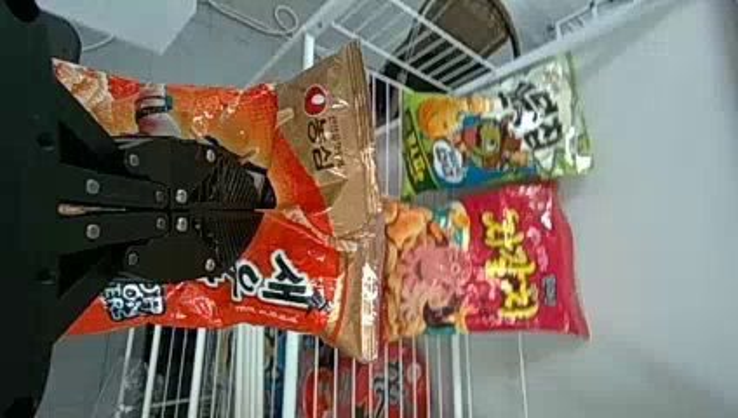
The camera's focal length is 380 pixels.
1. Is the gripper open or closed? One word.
Closed
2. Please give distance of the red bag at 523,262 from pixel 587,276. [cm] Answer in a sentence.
The segment joining the red bag at 523,262 and pixel 587,276 has a length of 8.1 cm.
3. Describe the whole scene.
A black gripper is at an orange and gold snack bag with Korean writing. Beyond it are a green snack bag and a pinkish-red one, near white wire racks. A pale grey surface fills the right side, and another red package shows through the wires at the bottom.
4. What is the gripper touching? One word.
Bag
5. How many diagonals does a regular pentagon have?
A regular pentagon has five diagonals.
